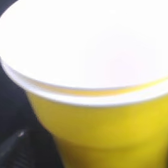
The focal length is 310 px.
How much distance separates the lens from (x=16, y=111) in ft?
0.61

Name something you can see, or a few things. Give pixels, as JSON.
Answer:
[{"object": "cup", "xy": [109, 110]}]

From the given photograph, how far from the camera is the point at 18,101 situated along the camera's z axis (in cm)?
19.2

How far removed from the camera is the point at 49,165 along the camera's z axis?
0.512 ft

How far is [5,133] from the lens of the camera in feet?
0.57

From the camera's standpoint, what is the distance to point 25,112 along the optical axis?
0.18 meters

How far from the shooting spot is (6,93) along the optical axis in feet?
0.65
